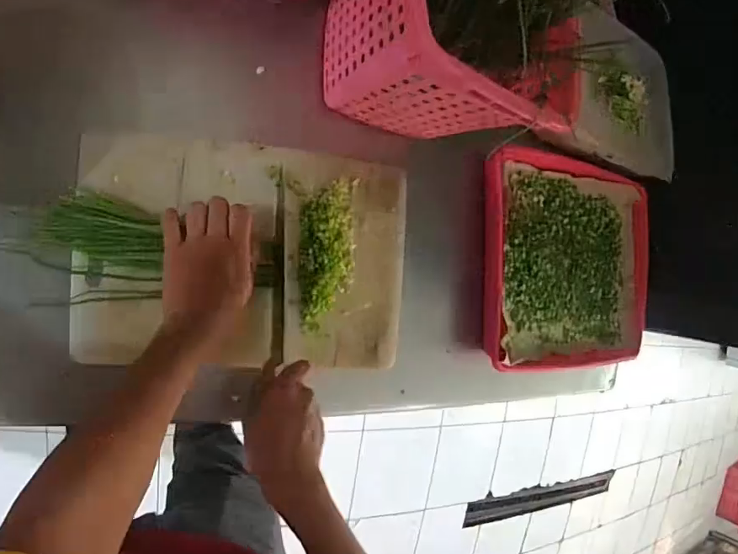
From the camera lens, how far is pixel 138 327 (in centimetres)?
45.5

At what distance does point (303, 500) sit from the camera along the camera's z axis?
420 millimetres

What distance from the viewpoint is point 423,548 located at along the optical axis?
171.5cm

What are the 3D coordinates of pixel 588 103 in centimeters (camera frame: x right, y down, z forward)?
(32.7, -24.2, 65.9)

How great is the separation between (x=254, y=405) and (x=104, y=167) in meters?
0.27

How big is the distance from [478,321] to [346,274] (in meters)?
0.21

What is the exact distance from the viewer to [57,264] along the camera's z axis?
0.42 metres

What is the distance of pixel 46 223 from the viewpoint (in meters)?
0.42

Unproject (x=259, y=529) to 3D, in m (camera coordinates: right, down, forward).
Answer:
(-0.120, 0.306, 0.566)

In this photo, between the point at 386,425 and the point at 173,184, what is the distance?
1241 mm

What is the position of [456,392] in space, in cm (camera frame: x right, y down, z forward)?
(11.6, 13.9, 63.9)

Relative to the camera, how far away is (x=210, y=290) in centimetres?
44.1

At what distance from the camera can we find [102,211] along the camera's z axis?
0.44 metres

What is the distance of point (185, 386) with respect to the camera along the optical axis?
40.5cm

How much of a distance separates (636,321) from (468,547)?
4.566ft

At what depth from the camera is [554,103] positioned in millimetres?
455
